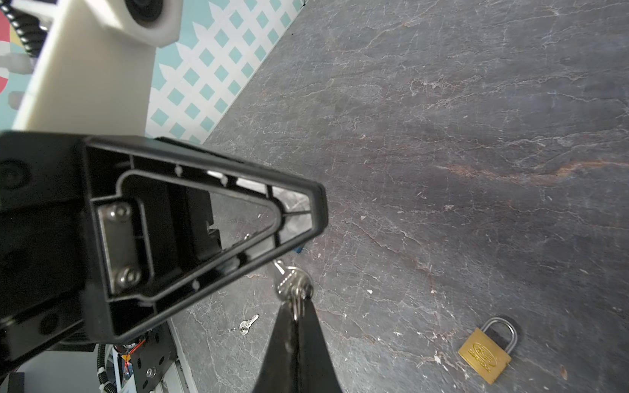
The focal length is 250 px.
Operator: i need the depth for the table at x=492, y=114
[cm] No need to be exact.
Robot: Estimated at 28 cm.
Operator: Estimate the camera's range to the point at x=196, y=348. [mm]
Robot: Maybe 350 mm.
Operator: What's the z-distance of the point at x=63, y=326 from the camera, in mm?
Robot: It's about 84 mm away.
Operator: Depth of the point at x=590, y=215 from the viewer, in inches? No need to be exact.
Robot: It's about 8 in away.
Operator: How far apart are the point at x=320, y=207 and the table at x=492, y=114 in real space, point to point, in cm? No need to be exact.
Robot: About 29 cm apart.
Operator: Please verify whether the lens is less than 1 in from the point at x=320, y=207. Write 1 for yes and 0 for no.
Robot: 0
